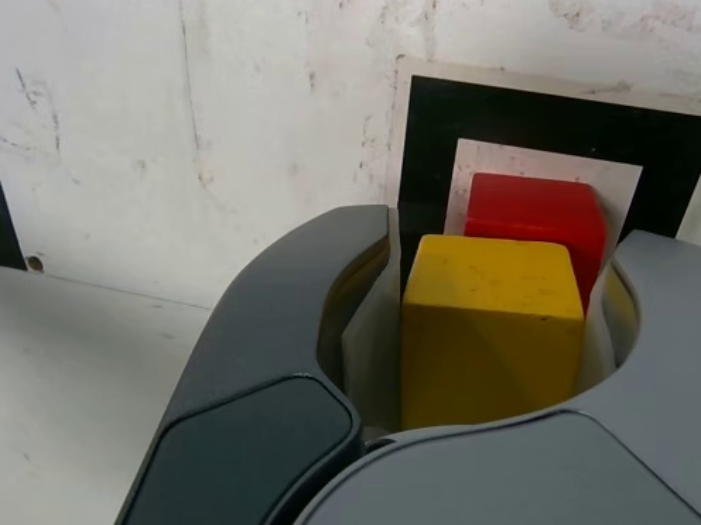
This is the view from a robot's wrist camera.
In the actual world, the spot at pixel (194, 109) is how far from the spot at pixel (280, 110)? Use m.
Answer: Just about 0.033 m.
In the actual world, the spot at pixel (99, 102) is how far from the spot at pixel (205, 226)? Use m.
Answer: Just about 0.060 m.
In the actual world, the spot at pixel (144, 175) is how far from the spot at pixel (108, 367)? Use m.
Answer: Just about 0.115 m.
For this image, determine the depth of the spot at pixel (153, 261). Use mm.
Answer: Depth: 245 mm.
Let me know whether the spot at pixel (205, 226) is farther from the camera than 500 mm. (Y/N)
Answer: N.
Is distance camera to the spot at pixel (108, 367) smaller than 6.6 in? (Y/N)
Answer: N.
